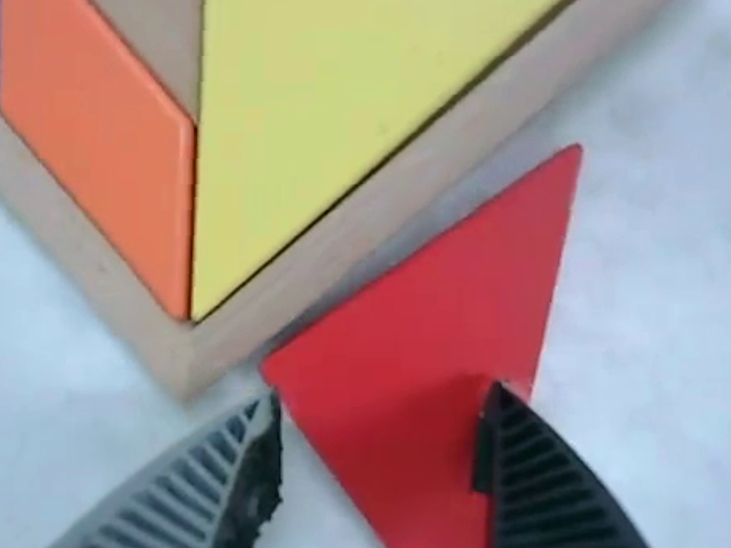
Q: Say the depth of the surface at column 274, row 527. Measure in cm. Tell me briefly.
A: Somewhere near 14.3cm.
Q: Tell me how far into the scene the tray located at column 484, row 116 sits, measured from the camera. Measure in cm. Tell me briefly.
A: 12.4cm, roughly.
Q: Kindly provide the distance between the surface at column 85, row 310 and the tray located at column 484, row 116. Measure in cm. Tell me briefly.
A: Somewhere around 8.4cm.
Q: does the yellow triangle located at column 355, row 47 exceed 30cm in distance from the camera
(yes/no)
A: no
Q: how far is the red triangle located at column 436, row 303 from the surface at column 52, row 148 in real life
Measure in cm. Tell me briefly.
A: I get 7.7cm.
Q: If I drew a straight line from the surface at column 624, row 436 to the yellow triangle located at column 355, row 47, how long would it be in cm? Tell me briefly.
A: I'd say 8.6cm.
